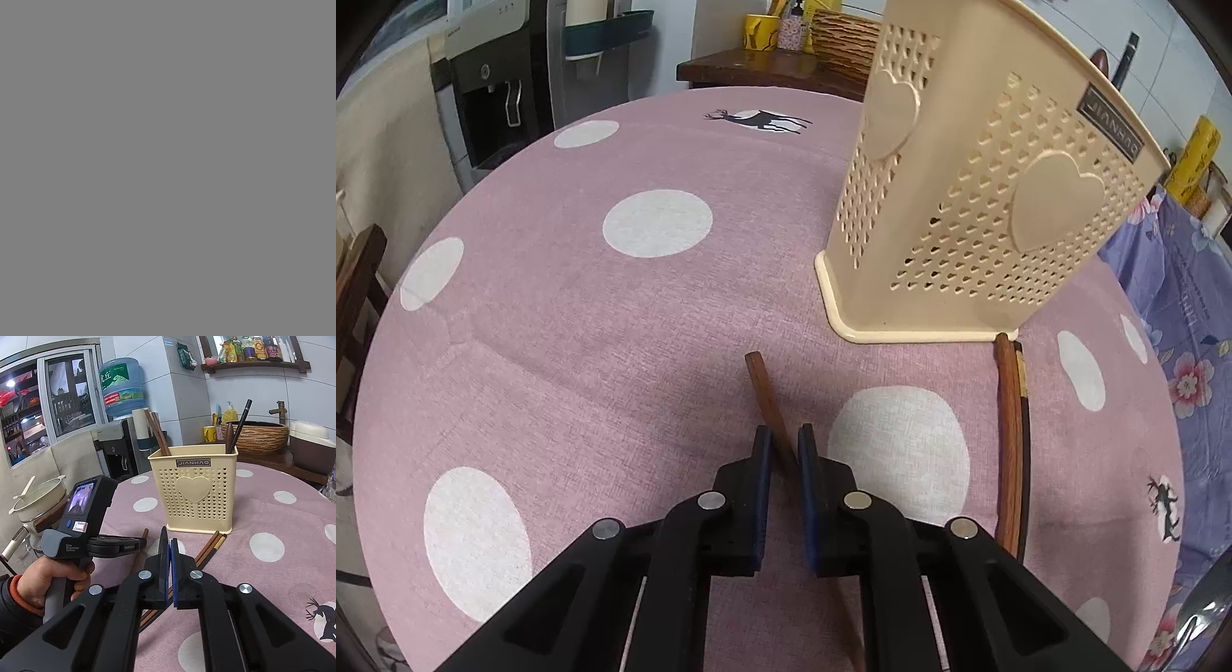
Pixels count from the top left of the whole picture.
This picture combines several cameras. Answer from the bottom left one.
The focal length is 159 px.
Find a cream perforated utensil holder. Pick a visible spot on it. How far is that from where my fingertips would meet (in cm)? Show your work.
Where the fingertips would meet: at (170, 546), depth ~ 12.9 cm
Cream perforated utensil holder: at (195, 491), depth ~ 25.4 cm
Forward = object depth - fingertip depth = 25.4 - 12.9 = 12.5 cm
Right of the fingertips ~ 4.3 cm
Down from the fingertips ~ -5.5 cm
Distance = sqrt(forward**2 + right**2 + down**2) = sqrt(12.5**2 + 4.3**2 + (-5.5)**2) = 14.3 cm
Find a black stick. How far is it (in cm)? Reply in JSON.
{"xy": [240, 427], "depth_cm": 22.3}
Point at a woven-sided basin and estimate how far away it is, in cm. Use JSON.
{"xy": [256, 436], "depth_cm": 56.7}
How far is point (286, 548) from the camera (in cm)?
21.6
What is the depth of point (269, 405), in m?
0.731
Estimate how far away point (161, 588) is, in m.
0.074
